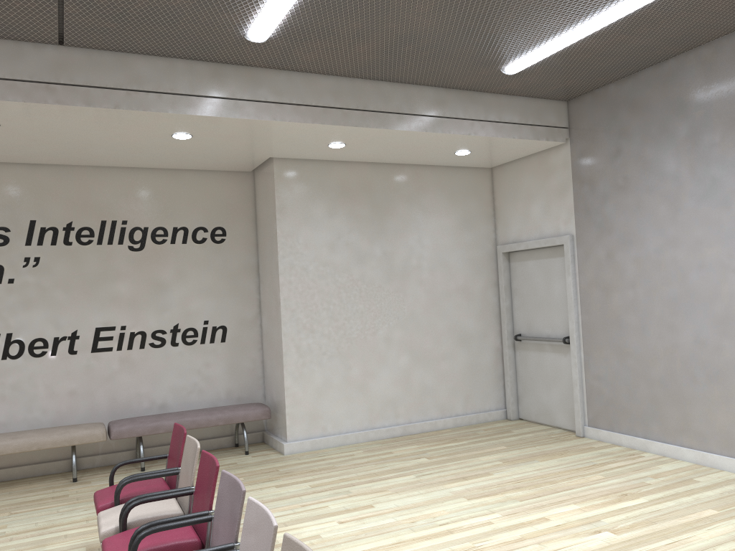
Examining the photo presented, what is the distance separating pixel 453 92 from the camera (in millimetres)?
6915

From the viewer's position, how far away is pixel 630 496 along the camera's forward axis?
5.36m

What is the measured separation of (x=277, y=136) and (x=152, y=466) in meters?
3.96

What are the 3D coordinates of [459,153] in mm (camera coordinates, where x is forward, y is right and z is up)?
(7774, 1118, 1502)

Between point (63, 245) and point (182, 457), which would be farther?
point (63, 245)

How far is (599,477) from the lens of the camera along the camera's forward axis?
5927 millimetres

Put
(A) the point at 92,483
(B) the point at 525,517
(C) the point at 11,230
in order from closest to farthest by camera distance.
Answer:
(B) the point at 525,517, (A) the point at 92,483, (C) the point at 11,230

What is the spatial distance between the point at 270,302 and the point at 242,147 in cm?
198

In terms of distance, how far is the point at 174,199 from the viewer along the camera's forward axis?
7.91 meters

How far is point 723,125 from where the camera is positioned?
584 cm

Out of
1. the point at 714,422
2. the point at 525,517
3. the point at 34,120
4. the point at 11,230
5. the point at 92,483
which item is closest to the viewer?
the point at 525,517

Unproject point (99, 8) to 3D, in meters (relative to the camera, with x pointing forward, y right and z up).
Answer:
(4.65, -1.96, 1.95)

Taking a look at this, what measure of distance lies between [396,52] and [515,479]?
412cm

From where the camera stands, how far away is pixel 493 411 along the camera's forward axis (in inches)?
344

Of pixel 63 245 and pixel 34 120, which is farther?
pixel 63 245

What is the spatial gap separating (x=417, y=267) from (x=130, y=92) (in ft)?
13.9

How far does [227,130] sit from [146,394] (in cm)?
343

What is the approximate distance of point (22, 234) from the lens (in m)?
7.17

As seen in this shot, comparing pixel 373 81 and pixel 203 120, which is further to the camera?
pixel 373 81

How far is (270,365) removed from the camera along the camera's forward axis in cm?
798

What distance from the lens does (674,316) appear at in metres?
6.38

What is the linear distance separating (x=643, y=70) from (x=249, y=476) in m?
5.88

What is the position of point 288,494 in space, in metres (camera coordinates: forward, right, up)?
(5.90, -0.73, -2.03)
